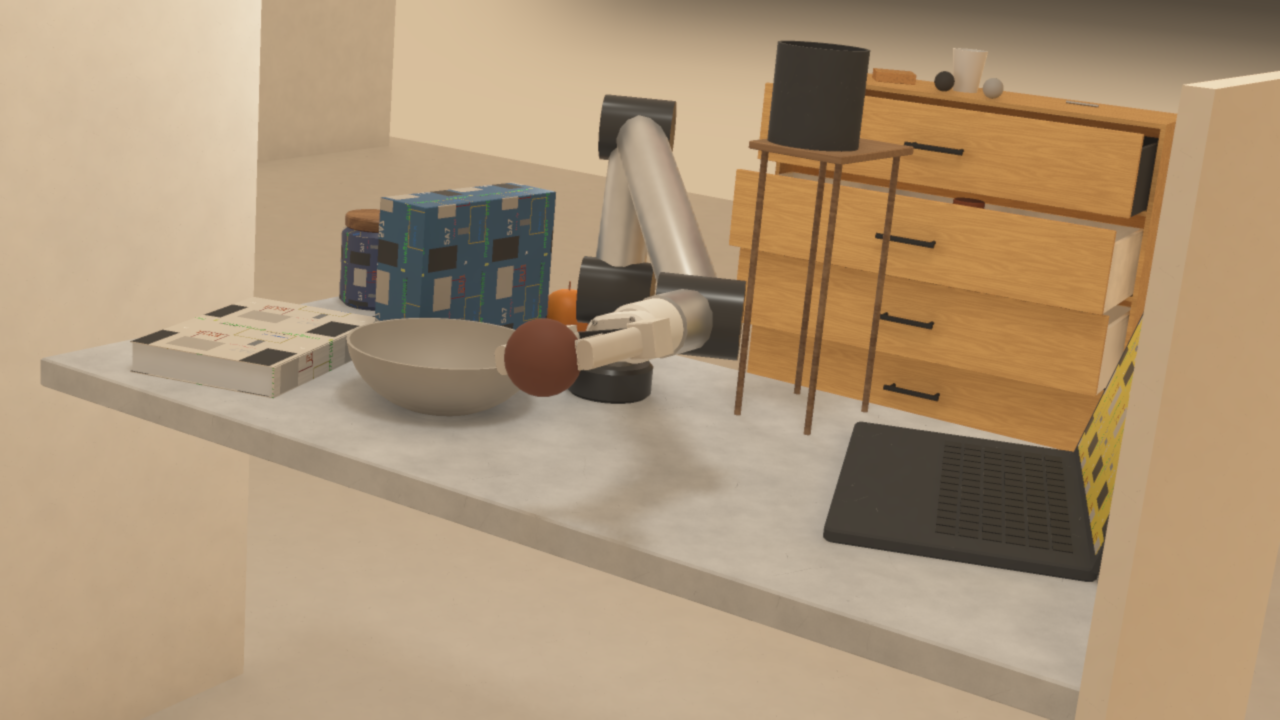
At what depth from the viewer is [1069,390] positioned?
3.04 metres

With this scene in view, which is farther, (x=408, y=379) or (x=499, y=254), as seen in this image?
(x=499, y=254)

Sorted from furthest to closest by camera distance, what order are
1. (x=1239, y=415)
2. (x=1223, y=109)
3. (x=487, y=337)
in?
1. (x=487, y=337)
2. (x=1239, y=415)
3. (x=1223, y=109)

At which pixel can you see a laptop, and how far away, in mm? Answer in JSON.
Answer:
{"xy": [986, 492], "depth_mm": 1479}

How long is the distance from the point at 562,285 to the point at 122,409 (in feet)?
11.26

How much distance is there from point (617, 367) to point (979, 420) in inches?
66.50

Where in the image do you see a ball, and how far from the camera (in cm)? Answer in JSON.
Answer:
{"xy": [542, 357], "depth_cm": 117.5}

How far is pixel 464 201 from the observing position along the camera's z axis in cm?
174.2

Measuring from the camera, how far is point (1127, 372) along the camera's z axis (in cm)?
152.8

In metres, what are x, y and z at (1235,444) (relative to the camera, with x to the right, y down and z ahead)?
(0.463, 0.066, 1.296)

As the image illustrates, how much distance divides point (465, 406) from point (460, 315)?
0.715 ft

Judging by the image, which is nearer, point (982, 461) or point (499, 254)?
point (982, 461)

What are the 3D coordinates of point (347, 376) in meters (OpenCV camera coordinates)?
(-0.298, 0.017, 1.702)

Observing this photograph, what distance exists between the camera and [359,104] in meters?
7.21

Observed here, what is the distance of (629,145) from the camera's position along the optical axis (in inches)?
65.41

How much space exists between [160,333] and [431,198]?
1.008ft

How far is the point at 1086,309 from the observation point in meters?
2.94

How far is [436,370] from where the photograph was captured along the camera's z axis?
1.53 meters

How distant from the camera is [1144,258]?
309.1 cm
